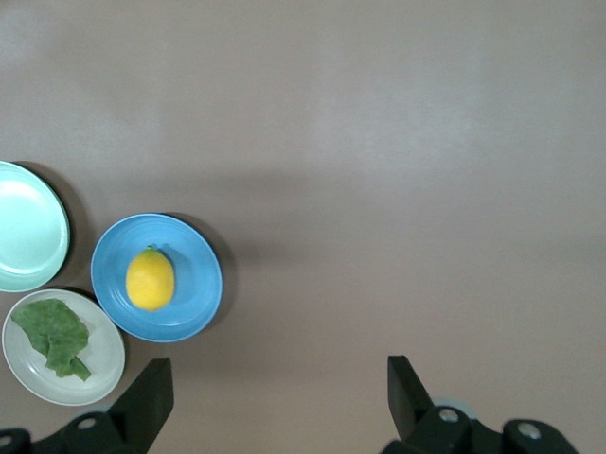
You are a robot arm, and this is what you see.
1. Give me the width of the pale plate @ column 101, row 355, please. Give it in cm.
19.9 cm wide.
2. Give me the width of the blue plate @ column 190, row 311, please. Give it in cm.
19.6 cm wide.
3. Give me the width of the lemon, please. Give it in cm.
6.3 cm wide.
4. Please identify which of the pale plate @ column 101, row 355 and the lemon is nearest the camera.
The lemon is in front.
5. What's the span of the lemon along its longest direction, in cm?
Roughly 8.8 cm.
